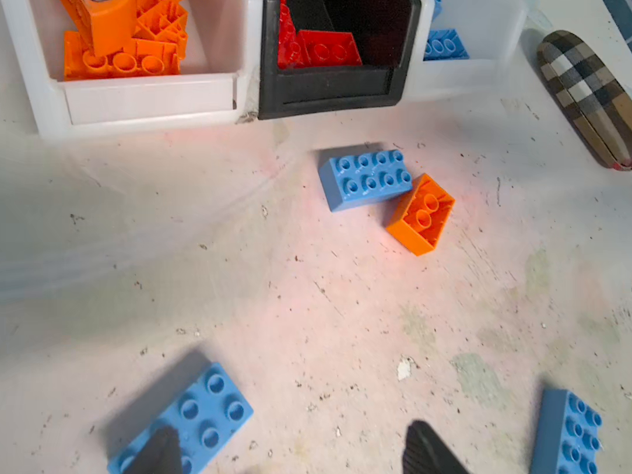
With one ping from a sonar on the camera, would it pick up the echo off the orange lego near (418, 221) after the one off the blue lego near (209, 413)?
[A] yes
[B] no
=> A
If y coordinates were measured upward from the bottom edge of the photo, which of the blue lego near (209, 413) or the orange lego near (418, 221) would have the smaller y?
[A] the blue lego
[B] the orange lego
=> A
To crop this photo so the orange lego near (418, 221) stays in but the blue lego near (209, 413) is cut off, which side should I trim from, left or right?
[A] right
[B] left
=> B
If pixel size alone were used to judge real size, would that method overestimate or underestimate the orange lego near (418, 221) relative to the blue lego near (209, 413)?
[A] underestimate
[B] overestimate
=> A
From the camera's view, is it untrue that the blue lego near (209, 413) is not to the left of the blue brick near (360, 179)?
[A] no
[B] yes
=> B
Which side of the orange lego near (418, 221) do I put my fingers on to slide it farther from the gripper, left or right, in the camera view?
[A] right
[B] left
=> B
